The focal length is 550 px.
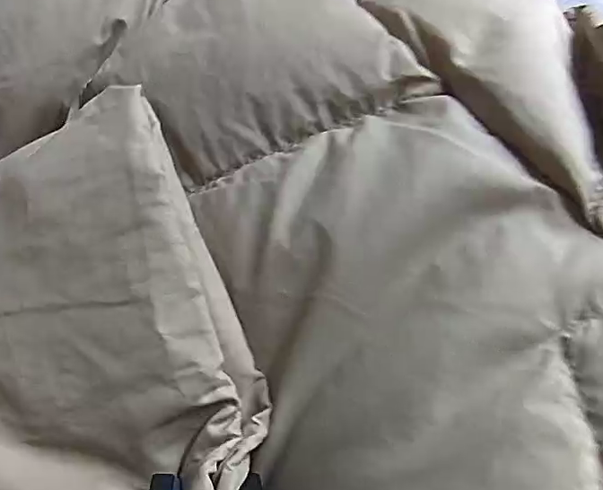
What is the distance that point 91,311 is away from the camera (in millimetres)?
103

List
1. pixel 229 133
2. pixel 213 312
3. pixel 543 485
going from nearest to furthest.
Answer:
1. pixel 543 485
2. pixel 213 312
3. pixel 229 133

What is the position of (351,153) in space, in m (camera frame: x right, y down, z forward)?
(0.012, -0.021, 0.125)

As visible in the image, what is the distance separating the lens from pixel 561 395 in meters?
0.087

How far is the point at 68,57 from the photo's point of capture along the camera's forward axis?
6.06 inches

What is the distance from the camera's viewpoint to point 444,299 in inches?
4.09

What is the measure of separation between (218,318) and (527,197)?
0.070 m

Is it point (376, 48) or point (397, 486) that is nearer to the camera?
point (397, 486)

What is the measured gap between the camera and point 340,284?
111 millimetres

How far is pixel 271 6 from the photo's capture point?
0.471ft

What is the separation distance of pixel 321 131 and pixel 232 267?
0.040 metres

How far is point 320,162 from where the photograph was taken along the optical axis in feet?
0.411

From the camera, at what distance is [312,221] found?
118mm

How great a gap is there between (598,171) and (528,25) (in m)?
0.047

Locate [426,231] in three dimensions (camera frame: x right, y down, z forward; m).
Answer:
(0.026, -0.003, 0.111)

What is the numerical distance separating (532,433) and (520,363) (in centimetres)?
1.2

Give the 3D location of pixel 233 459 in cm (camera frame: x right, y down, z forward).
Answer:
(-1.2, 3.9, 9.6)

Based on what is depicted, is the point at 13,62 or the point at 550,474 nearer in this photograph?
the point at 550,474

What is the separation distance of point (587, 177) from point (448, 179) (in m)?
0.032

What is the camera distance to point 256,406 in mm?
103

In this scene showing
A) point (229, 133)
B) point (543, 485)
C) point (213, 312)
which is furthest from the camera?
point (229, 133)

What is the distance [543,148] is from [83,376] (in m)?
0.111

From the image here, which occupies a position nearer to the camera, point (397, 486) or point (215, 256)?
point (397, 486)
